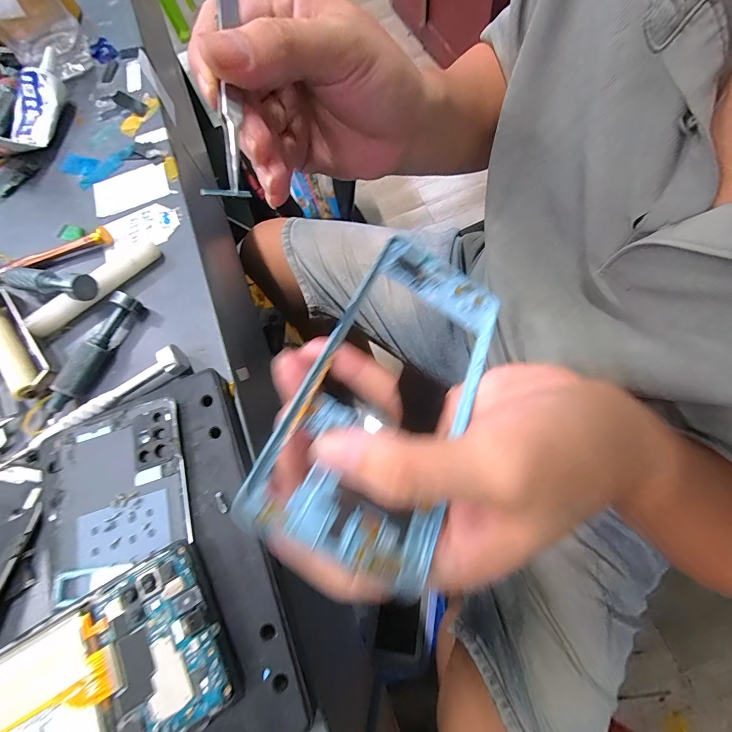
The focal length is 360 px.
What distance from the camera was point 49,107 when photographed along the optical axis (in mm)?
311

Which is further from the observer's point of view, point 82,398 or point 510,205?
point 510,205

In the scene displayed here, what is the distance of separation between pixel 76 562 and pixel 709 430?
1.215 ft

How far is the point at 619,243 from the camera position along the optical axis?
9.06 inches

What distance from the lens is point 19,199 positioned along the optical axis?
300mm

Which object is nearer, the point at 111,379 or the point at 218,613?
the point at 218,613

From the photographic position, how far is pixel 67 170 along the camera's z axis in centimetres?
30.4

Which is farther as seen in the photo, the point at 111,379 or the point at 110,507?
the point at 111,379

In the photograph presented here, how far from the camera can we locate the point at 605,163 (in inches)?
8.67

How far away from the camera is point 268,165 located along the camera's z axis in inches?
6.45

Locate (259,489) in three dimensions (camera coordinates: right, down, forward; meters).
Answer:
(-0.037, 0.043, 0.124)

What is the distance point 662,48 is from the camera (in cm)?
15.0

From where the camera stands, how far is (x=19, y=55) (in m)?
0.35

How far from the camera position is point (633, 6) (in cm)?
18.4

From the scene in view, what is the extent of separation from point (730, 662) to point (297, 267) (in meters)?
1.11

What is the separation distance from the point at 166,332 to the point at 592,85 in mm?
309

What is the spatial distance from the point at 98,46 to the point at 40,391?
1.205ft

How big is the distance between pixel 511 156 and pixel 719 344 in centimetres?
19.7

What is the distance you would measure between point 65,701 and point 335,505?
15.1cm

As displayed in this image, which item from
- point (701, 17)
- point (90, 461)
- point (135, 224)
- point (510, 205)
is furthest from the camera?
point (510, 205)

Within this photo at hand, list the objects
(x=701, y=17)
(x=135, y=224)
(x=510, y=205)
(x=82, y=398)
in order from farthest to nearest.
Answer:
(x=510, y=205)
(x=135, y=224)
(x=82, y=398)
(x=701, y=17)

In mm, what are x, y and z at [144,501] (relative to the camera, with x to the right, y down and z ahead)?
(-117, 71, 187)

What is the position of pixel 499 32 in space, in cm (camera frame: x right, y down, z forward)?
(11.5, -28.8, 30.7)
